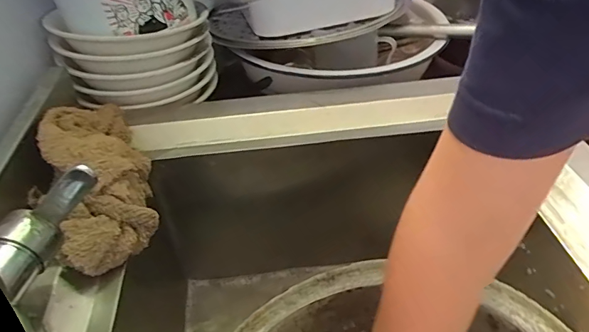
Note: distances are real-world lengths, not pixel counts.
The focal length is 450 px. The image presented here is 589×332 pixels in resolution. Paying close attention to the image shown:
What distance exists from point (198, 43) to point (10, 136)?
0.825 feet

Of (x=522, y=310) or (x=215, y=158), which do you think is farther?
(x=215, y=158)

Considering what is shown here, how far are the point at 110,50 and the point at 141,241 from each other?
243mm

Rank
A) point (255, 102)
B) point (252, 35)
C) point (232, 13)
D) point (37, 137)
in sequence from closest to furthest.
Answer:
point (37, 137), point (255, 102), point (252, 35), point (232, 13)

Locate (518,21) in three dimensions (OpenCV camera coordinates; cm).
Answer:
(9.5, -6.1, 19.0)

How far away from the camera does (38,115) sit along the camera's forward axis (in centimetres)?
42.4

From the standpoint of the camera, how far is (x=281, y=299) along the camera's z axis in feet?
1.70

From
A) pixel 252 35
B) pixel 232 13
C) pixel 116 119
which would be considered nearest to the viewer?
pixel 116 119

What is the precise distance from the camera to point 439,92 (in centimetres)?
53.8

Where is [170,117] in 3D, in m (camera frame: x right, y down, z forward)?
(-0.149, -0.057, 0.534)

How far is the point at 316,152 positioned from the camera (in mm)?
512

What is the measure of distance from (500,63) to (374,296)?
360 millimetres

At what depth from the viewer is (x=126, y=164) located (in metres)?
0.40

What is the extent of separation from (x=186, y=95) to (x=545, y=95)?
1.527 ft

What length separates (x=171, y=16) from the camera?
535 millimetres

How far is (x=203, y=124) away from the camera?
52.2 cm

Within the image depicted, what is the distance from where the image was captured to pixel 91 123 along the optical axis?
18.14 inches

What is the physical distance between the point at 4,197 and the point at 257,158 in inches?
9.54

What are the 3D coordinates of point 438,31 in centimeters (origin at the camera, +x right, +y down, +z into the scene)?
(20.5, -19.1, 63.5)

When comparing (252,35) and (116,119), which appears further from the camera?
(252,35)

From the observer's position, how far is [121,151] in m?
0.42

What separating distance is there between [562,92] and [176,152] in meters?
0.40

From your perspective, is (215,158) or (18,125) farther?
(215,158)
